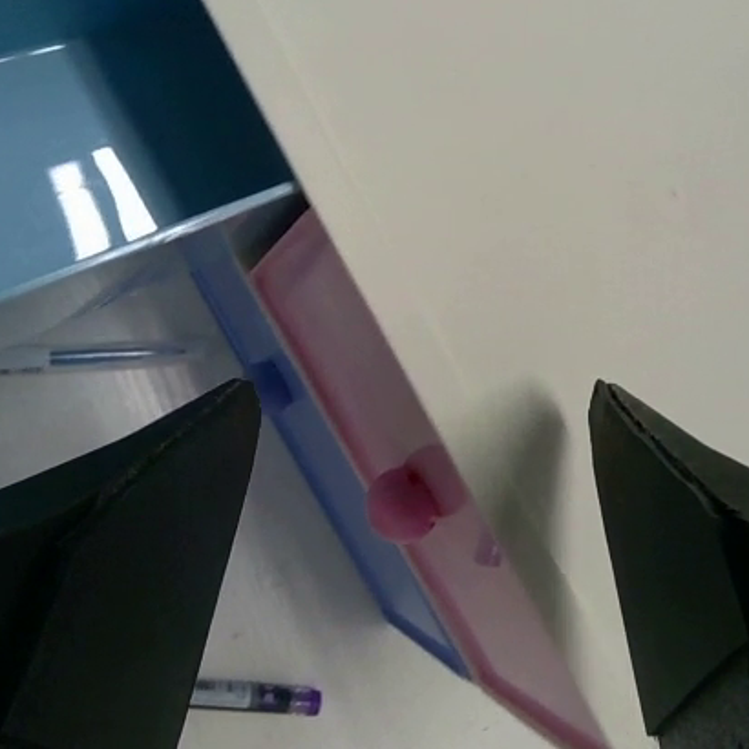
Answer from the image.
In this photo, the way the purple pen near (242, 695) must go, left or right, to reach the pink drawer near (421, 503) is right.
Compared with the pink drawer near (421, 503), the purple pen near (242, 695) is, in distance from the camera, farther.
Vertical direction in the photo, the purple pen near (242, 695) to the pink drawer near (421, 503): up.
